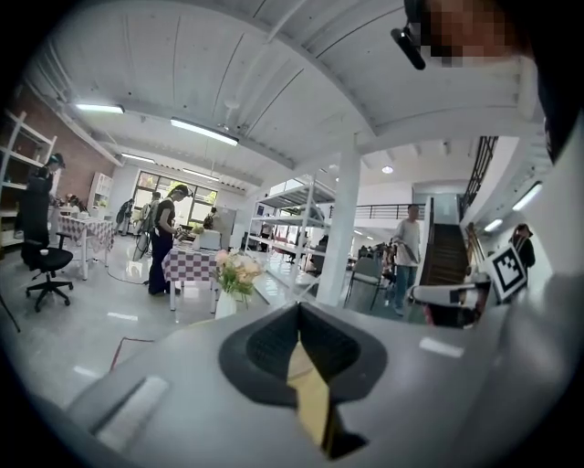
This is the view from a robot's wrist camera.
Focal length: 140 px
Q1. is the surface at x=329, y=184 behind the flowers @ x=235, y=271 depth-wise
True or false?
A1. True.

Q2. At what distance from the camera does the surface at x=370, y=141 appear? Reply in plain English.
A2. Approximately 1.56 meters.

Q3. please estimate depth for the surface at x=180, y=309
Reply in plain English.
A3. 1.29 meters.

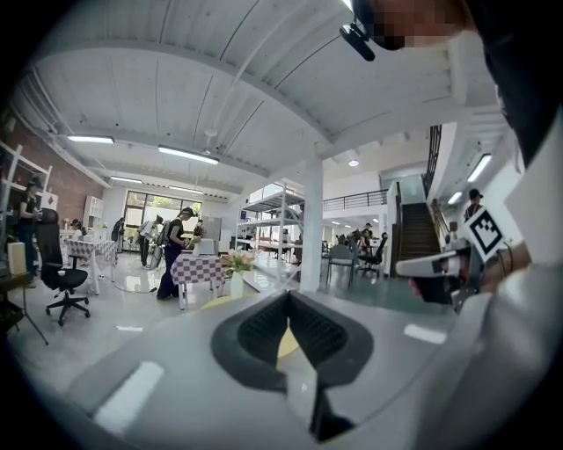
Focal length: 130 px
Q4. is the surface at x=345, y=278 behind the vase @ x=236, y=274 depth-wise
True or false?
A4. True.

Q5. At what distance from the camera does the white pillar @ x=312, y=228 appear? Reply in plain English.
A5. Approximately 2.07 meters.

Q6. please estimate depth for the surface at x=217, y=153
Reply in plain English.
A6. 2.59 meters.

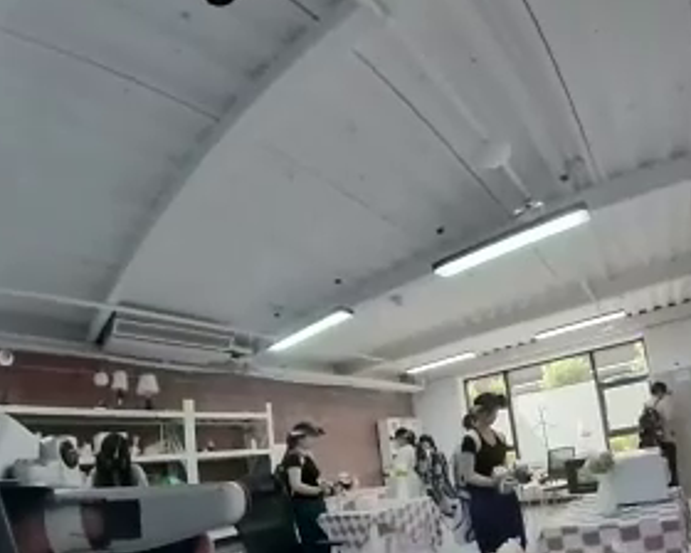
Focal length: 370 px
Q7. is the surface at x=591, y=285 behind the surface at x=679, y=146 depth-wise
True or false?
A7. True.

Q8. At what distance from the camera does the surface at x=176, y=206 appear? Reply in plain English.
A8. Approximately 2.28 meters.

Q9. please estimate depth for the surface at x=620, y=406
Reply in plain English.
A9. 3.61 meters.

